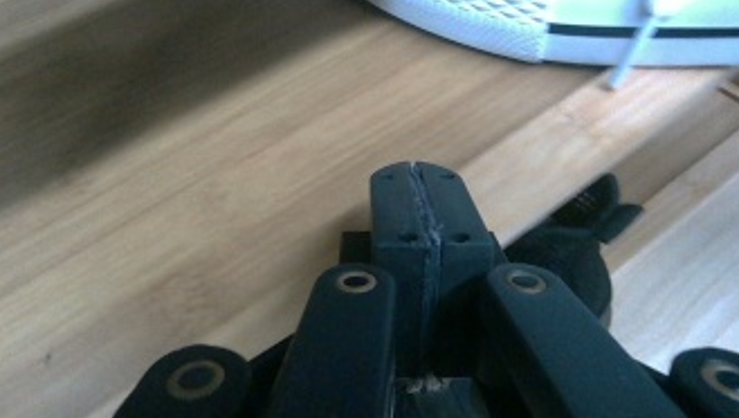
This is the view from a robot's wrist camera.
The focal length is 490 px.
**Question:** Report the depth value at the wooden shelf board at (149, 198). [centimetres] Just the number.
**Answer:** 13.6

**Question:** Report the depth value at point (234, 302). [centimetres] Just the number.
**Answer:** 11.6

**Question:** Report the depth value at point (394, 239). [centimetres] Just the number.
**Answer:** 7.7

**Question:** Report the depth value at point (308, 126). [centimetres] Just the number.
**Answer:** 14.3

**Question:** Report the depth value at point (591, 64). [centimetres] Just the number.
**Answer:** 13.7

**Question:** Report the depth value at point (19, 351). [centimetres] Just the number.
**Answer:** 11.6

